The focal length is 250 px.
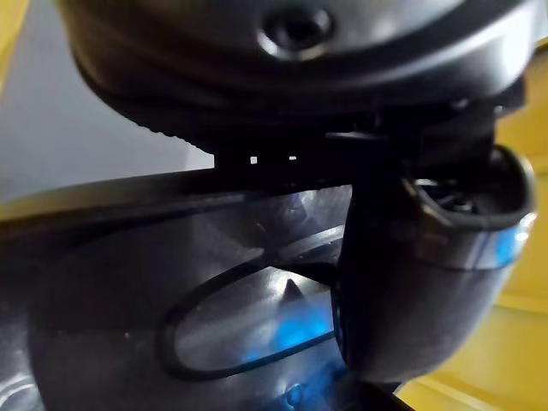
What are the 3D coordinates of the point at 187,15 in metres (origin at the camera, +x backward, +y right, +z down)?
(-0.034, -0.013, -0.028)

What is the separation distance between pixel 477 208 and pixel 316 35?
40 mm

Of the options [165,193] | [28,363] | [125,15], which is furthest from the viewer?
[28,363]

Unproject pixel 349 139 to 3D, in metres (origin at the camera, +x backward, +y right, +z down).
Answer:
(-0.066, 0.017, -0.021)

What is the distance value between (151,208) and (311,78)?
0.182 feet

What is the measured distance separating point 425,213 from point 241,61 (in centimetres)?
3.8

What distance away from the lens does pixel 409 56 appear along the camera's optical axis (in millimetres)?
40

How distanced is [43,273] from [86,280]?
0.01 meters

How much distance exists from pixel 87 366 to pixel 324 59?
162 millimetres

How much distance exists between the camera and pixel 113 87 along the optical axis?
46 mm

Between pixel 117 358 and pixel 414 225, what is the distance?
0.15 metres

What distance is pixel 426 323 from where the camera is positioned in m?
0.05

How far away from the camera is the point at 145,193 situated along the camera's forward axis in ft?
0.23

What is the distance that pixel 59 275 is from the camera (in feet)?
0.33

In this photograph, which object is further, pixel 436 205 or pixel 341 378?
pixel 341 378

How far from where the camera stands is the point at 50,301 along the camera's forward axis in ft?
0.34

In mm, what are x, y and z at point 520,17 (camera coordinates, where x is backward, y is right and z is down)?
(-40, 38, -33)

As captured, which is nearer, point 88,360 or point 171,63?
point 171,63

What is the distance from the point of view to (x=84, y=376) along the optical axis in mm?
123

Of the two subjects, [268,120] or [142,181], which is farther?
[142,181]

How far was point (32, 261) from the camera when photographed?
9.3 cm

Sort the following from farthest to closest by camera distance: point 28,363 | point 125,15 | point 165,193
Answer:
1. point 28,363
2. point 165,193
3. point 125,15

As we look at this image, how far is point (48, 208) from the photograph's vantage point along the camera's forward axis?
0.06 metres
